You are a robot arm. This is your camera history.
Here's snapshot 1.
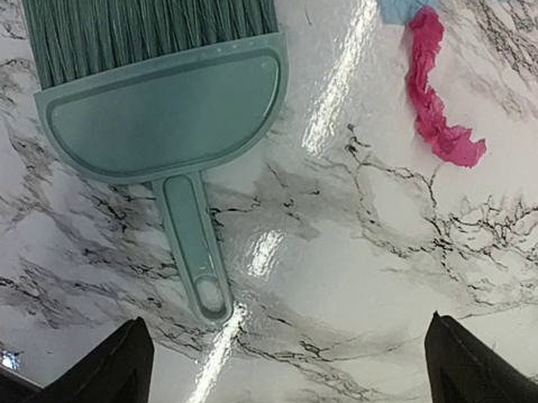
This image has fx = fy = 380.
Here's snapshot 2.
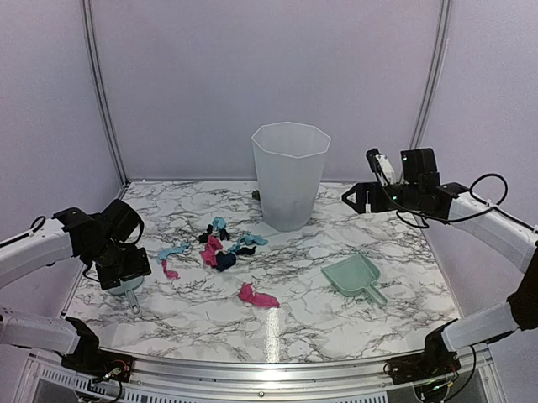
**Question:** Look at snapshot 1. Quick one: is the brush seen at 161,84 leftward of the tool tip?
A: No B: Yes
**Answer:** B

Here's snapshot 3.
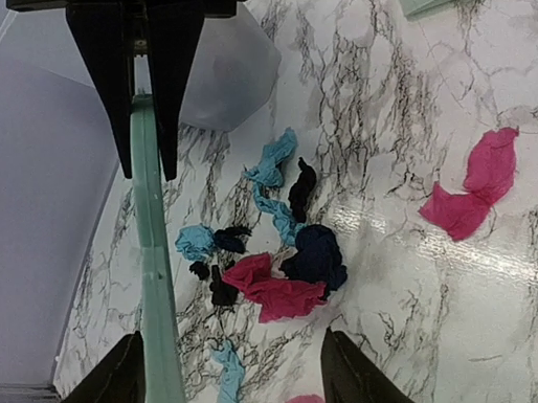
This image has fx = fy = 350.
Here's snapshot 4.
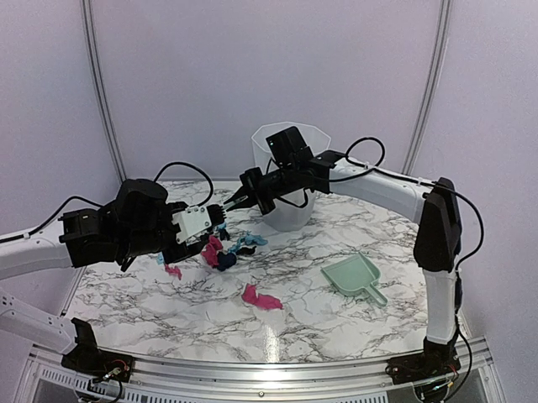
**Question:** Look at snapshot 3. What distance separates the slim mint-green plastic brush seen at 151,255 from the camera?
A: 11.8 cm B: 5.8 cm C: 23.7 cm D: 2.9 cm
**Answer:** A

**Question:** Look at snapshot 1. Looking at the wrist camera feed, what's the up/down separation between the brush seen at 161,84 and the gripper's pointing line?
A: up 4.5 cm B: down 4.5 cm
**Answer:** A

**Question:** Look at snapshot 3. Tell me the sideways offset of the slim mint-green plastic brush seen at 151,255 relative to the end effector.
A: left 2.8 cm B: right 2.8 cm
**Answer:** A

